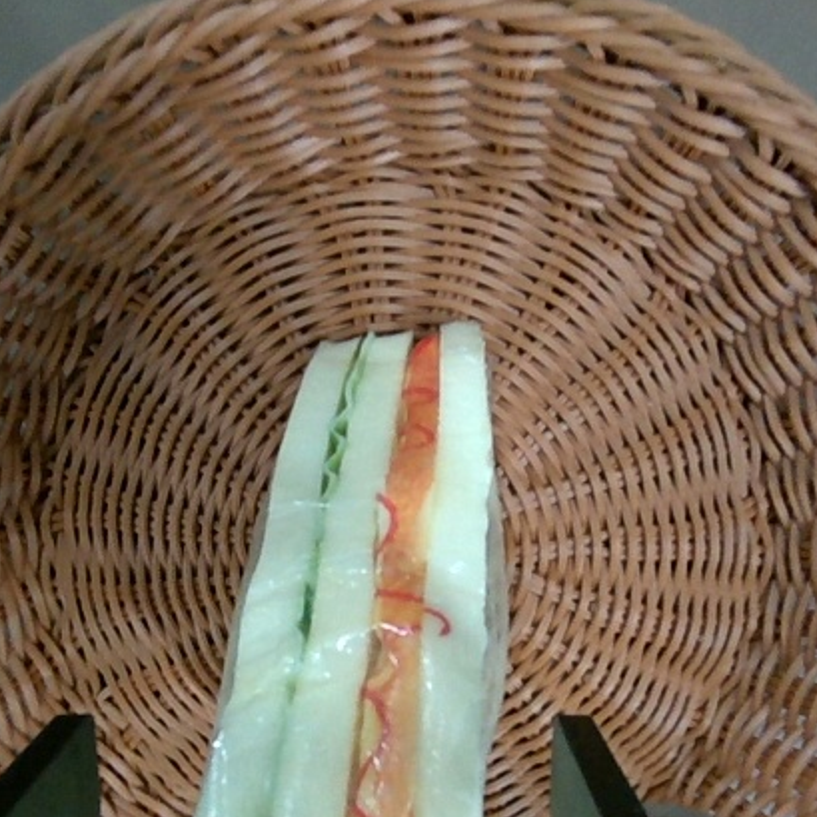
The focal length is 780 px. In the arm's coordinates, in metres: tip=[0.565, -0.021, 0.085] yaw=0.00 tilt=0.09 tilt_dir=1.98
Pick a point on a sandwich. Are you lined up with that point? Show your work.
Sandwich: pixel (374, 648)
Going straight down, the gripper lands at: (331, 725)
Gap right in the picture ≈ 0.010 m
Gap up in the picture ≈ 0.020 m
Picture right, in the arm's axes = (cos(yaw), sin(yaw)) = (cos(0.00), sin(0.00)) = (1.000, 0.000)
Picture up, in the arm's axes = (-sin(yaw), cos(yaw)) = (0.000, 1.000)
Move = gap right × picture right + gap up × picture up = 0.010 × (1.000, 0.000) + 0.020 × (0.000, 1.000) = (0.010, 0.020) m
Goal = tip + move = (0.565, -0.021) + (0.010, 0.020) = (0.575, -0.001) m
Distance to move = √(0.010² + 0.020²) = 0.022 m
Lined up (within 0.02 m)? 0.022 ≥ 0.02, so no
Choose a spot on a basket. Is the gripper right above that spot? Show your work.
Basket: pixel (704, 388)
Going straight down, the gripper lands at: (331, 725)
Gap right in the picture ≈ 0.101 m
Gap up in the picture ≈ 0.072 m
Picture right, in the arm's axes = (cos(yaw), sin(yaw)) = (cos(0.00), sin(0.00)) = (1.000, 0.000)
Picture up, in the arm's axes = (-sin(yaw), cos(yaw)) = (0.000, 1.000)
Move = gap right × picture right + gap up × picture up = 0.101 × (1.000, 0.000) + 0.072 × (0.000, 1.000) = (0.101, 0.072) m
Goal = tip + move = (0.565, -0.021) + (0.101, 0.072) = (0.666, 0.051) m
Distance to move = √(0.101² + 0.072²) = 0.124 m
Lined up (within 0.02 m)? 0.124 ≥ 0.02, so no
